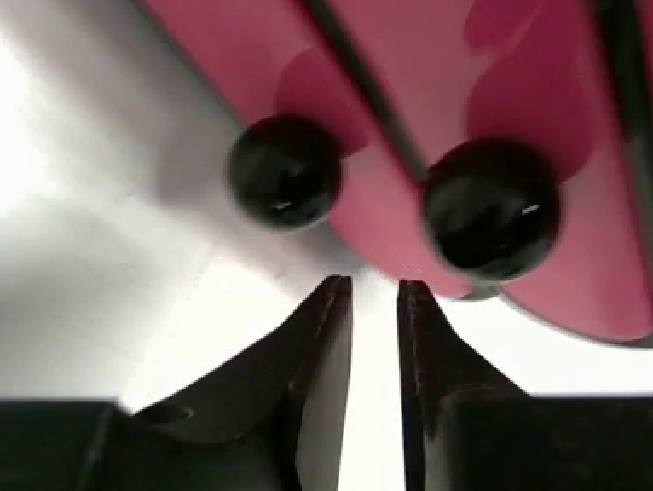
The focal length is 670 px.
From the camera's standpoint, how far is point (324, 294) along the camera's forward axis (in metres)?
0.132

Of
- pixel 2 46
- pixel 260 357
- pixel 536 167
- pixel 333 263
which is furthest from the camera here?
pixel 333 263

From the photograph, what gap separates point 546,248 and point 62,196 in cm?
11.5

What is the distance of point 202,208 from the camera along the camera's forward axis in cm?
20.3

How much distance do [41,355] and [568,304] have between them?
0.142 m

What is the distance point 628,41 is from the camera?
0.096m

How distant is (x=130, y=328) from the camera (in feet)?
0.633

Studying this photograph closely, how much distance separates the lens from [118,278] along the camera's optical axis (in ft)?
0.612

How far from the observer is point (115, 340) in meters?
0.190

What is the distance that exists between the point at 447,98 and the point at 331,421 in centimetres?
6.7

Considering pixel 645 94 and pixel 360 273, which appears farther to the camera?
pixel 360 273

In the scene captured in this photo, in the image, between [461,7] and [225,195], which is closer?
[461,7]

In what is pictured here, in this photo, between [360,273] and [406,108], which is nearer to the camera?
[406,108]

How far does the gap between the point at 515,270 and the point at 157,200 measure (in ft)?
0.338

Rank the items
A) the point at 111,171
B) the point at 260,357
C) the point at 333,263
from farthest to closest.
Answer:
the point at 333,263 → the point at 111,171 → the point at 260,357

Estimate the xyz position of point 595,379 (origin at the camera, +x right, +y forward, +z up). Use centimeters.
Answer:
(23.5, 56.6, -11.7)

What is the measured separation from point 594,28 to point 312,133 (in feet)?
0.272

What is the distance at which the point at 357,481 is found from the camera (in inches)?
11.78

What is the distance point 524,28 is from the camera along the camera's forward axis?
10.5 cm

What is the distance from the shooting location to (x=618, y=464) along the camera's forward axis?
0.031 meters

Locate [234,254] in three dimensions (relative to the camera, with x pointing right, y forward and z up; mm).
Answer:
(-29, 216, -3)

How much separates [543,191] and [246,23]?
2.88 inches

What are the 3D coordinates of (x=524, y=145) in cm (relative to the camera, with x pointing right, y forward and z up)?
(4.0, 13.2, 2.0)
